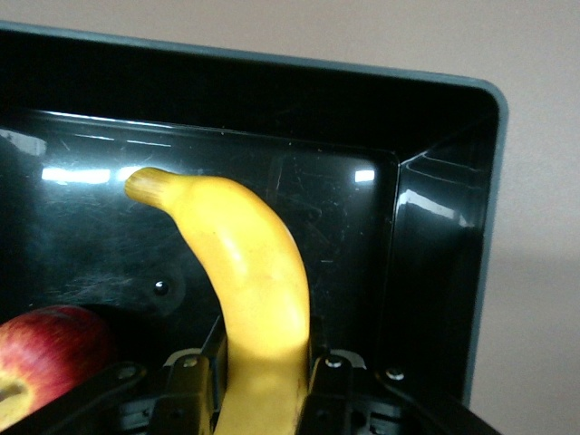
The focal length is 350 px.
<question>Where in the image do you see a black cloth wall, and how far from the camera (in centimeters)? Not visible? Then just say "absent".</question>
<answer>absent</answer>
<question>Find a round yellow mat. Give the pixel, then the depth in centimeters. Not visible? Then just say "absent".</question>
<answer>absent</answer>
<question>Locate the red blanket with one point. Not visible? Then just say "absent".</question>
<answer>absent</answer>
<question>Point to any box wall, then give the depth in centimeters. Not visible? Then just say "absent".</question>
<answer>(435,254), 18.1 cm</answer>
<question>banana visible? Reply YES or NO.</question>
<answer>YES</answer>
